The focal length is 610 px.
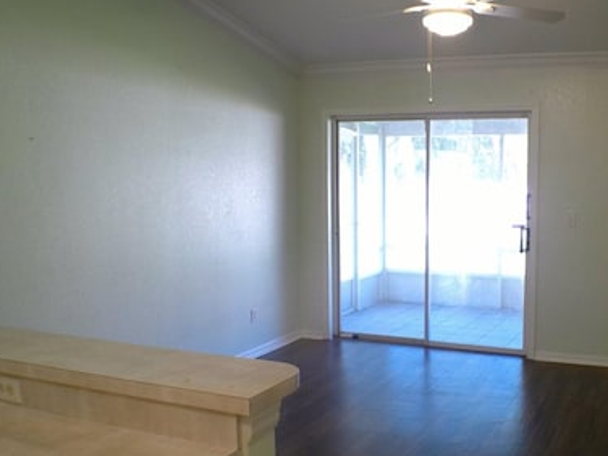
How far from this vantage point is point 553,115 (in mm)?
4789

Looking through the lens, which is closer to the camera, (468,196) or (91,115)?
(91,115)

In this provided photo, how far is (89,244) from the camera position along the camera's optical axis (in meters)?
3.64

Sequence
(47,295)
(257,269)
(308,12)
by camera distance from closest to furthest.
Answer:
1. (47,295)
2. (308,12)
3. (257,269)

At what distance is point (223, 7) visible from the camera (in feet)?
14.8

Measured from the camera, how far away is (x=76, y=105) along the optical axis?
3.57 meters

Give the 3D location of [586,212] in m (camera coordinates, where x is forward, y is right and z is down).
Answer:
(4.71, 2.31, -0.13)

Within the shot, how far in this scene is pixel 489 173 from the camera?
5.17 m

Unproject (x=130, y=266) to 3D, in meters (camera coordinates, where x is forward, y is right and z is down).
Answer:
(3.91, -1.04, 0.24)

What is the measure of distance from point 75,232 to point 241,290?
5.67ft

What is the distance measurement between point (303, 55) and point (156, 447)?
4559 mm

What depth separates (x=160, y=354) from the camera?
173 centimetres

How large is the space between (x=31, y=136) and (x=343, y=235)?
318 centimetres

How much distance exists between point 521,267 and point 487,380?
1167 millimetres

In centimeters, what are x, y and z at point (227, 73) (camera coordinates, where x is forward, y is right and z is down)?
(477, -56, -117)

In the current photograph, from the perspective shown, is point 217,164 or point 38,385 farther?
point 217,164

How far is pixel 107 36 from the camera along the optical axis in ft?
12.3

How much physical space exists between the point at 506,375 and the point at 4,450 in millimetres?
3855

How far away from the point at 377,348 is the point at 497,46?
110 inches

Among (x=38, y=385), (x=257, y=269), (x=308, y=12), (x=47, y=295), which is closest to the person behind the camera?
(x=38, y=385)

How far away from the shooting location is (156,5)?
4.06 metres

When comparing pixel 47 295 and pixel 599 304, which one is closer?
pixel 47 295

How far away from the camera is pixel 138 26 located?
12.9ft
